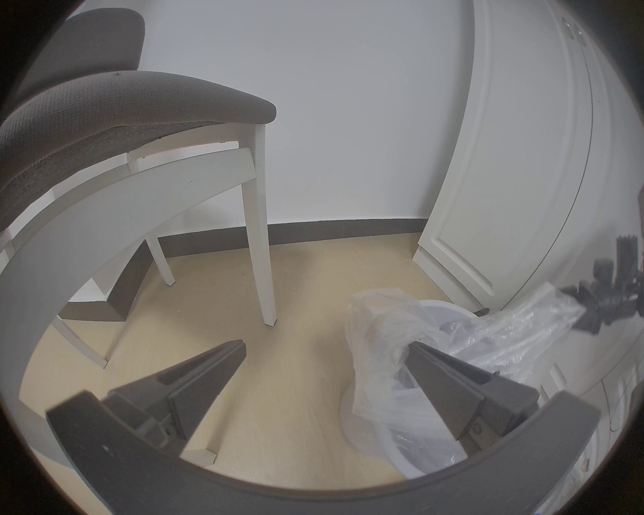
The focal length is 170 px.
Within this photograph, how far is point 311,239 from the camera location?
0.73 m

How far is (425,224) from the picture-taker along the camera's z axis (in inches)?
36.39

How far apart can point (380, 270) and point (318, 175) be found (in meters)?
0.42

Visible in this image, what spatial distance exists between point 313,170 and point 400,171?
38.6 cm

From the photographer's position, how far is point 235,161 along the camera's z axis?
157 millimetres

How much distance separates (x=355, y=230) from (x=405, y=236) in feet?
1.06

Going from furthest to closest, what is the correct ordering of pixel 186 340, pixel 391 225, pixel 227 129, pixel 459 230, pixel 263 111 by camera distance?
pixel 391 225, pixel 459 230, pixel 186 340, pixel 227 129, pixel 263 111

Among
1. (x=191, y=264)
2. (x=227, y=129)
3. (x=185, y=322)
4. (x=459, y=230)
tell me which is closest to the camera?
(x=227, y=129)

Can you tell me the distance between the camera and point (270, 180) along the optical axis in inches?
20.82

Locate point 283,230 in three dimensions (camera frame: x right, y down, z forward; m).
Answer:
(-0.149, -0.109, 0.657)

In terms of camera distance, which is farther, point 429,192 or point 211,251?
point 429,192

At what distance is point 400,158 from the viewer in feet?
2.03

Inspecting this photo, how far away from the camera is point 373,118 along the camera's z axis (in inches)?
19.15

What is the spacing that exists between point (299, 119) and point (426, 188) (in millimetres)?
685

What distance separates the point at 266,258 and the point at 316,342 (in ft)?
0.80

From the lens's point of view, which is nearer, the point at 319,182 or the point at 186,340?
the point at 186,340

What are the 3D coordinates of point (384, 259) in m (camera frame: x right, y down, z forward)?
(0.259, 0.003, 0.699)

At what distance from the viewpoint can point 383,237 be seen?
33.11 inches

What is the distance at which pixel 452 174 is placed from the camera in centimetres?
45.8

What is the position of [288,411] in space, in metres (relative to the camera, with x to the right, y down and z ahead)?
(-0.066, 0.297, 0.263)

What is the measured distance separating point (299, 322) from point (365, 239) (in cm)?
52.5

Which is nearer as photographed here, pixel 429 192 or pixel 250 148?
pixel 250 148

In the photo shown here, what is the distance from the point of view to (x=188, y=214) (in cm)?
49.0
